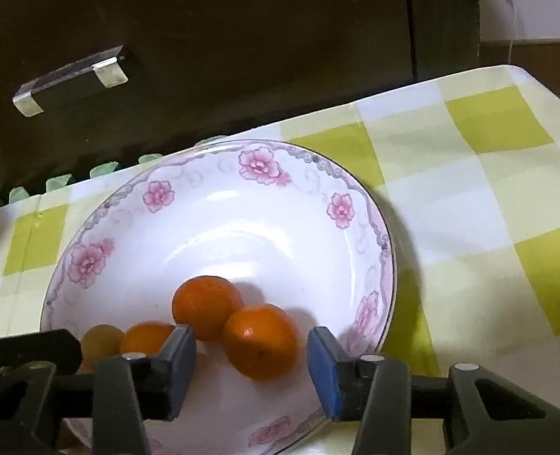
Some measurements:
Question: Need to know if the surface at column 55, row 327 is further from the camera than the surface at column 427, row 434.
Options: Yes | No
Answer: Yes

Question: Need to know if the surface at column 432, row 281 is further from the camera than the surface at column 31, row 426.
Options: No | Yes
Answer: Yes

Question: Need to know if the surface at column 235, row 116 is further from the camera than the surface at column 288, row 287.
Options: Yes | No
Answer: Yes

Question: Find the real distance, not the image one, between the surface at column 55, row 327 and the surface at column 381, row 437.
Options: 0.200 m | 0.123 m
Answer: 0.200 m

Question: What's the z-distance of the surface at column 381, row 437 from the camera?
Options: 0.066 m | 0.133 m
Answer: 0.066 m

